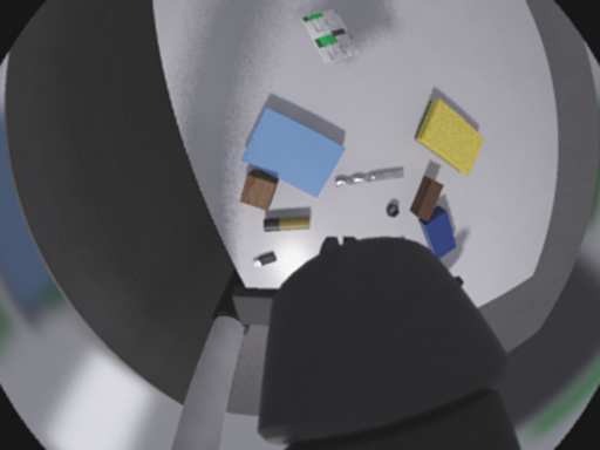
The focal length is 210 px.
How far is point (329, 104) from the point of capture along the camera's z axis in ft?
0.836

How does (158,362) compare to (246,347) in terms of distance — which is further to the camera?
(246,347)

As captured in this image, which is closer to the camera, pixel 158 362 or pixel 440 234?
pixel 440 234

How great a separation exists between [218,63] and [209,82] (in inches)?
1.26

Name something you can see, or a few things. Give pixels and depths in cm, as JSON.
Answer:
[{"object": "block", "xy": [425, 198], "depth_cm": 27.5}, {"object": "cube", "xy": [259, 189], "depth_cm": 26.8}, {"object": "box", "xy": [292, 152], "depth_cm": 26.1}, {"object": "battery", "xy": [286, 224], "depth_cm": 31.0}, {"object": "nut", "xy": [395, 212], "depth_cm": 31.2}, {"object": "sponge", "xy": [449, 136], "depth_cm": 23.5}]

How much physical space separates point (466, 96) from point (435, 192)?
0.185 m

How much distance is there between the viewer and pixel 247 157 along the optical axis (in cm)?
26.5

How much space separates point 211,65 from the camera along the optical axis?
0.228 metres

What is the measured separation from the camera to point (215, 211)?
32.7 centimetres

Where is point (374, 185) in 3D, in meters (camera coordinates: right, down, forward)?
(0.112, -0.059, 0.301)

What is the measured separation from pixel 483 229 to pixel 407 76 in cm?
33.3

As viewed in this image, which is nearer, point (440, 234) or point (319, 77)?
point (319, 77)

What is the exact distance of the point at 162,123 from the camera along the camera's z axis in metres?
0.537

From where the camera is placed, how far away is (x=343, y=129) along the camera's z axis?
269 mm

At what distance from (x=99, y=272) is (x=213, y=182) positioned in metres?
0.304

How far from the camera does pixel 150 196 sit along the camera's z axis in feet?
1.532

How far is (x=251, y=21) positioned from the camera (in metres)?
0.198

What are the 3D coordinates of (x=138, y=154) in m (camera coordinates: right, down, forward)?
(-0.436, -0.192, 0.432)
